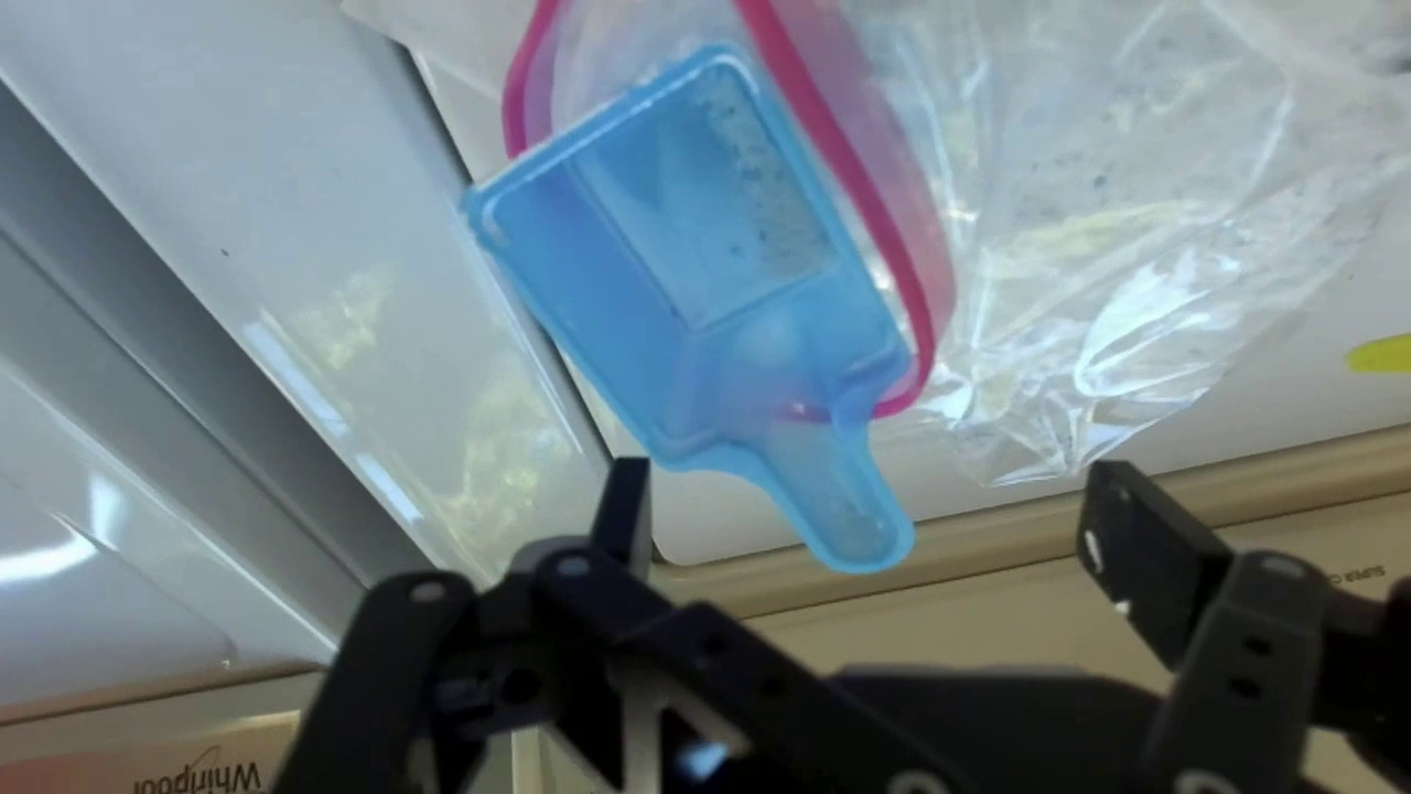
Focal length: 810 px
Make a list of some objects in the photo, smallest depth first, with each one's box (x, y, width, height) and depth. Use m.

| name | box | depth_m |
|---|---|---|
| clear plastic bag | [526, 0, 885, 483] | 0.231 |
| white washing machine | [0, 0, 1411, 726] | 0.245 |

